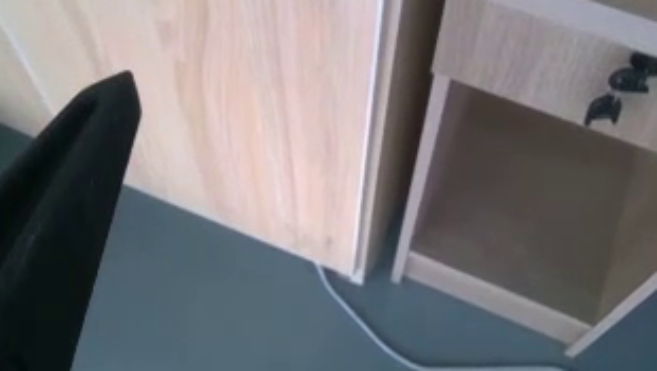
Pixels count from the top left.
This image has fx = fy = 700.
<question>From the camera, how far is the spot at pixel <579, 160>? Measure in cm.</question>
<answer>~103.1 cm</answer>
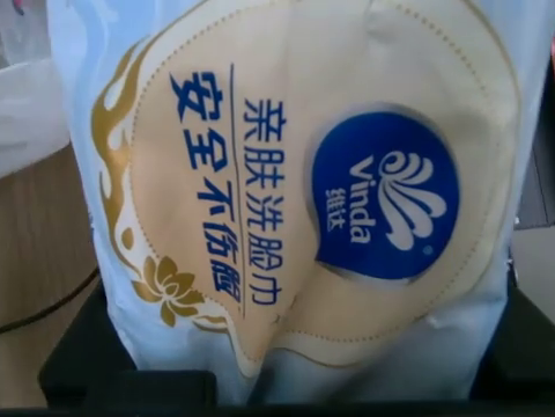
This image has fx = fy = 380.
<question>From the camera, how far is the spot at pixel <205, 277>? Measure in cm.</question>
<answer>~6.4 cm</answer>
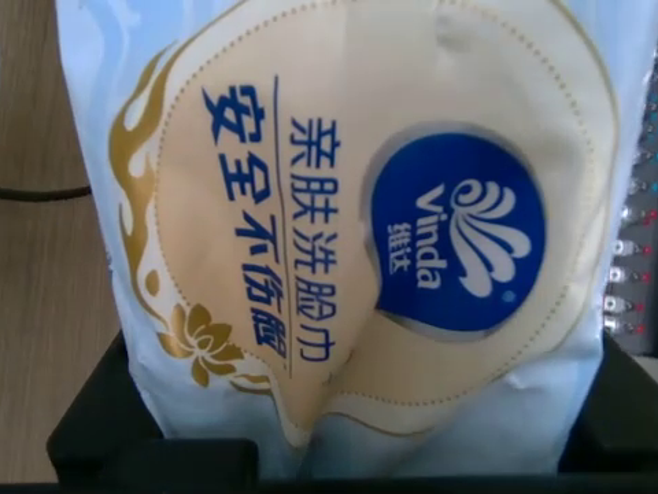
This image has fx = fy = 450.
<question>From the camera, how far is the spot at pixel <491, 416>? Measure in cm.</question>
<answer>~7.0 cm</answer>
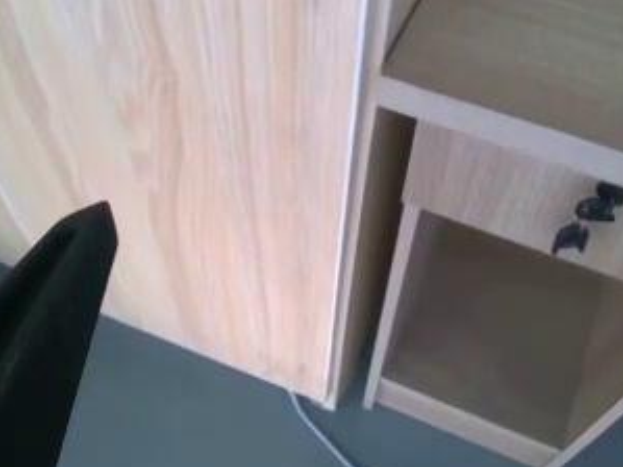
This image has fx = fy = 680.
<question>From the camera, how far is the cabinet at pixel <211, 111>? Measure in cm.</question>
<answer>~55.0 cm</answer>
